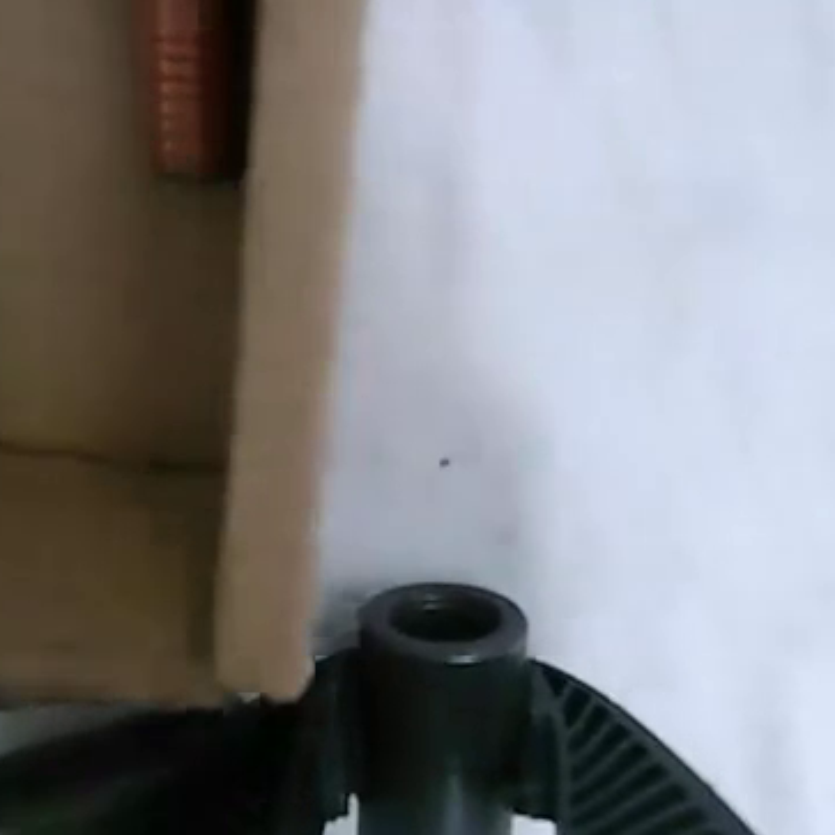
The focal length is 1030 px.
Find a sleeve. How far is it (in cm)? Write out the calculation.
Position in the image: (438, 799)
Endpoints: (362, 753), (523, 753)
Apparent size = 523 - 362 = 161 px
True size: about 1.9 cm
Depth = focal length * true size / apparent size = 1030 * 1.9 / 161 = 12.2 cm
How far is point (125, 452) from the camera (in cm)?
13.0
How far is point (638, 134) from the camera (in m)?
0.122
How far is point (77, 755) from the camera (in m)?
0.128
